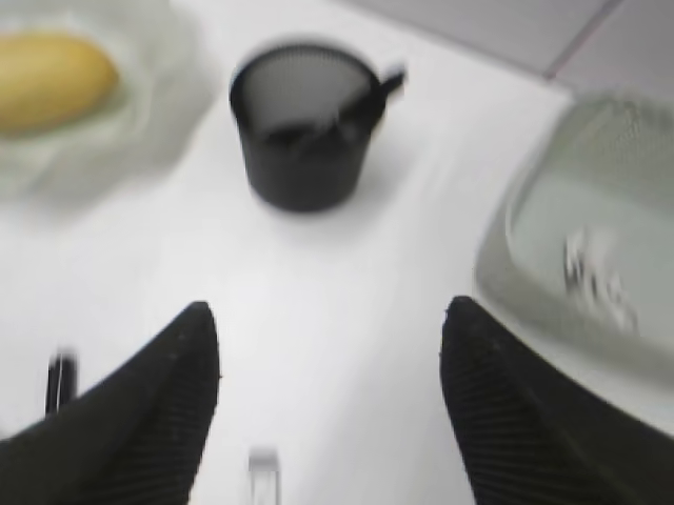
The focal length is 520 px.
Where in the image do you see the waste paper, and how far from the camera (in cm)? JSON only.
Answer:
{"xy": [596, 279], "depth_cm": 33.1}

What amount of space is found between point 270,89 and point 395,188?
0.101 m

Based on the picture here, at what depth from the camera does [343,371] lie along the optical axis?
299 millimetres

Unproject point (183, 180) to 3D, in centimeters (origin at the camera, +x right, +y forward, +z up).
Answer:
(-9.8, 32.8, 3.4)

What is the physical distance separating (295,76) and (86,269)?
167 millimetres

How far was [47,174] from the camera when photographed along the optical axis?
0.322m

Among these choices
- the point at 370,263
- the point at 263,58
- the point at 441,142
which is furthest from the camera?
the point at 441,142

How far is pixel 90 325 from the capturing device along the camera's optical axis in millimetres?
296

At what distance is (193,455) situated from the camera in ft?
0.334

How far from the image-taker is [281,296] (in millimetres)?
310

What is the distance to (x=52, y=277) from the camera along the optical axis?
0.994 feet

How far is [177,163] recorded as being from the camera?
0.332 meters

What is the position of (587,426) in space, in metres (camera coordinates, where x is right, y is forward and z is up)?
(0.034, 0.072, -0.027)

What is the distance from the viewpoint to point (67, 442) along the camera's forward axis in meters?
0.067

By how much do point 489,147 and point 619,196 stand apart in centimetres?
9.1

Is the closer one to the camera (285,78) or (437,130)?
(285,78)

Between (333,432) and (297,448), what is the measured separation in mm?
21
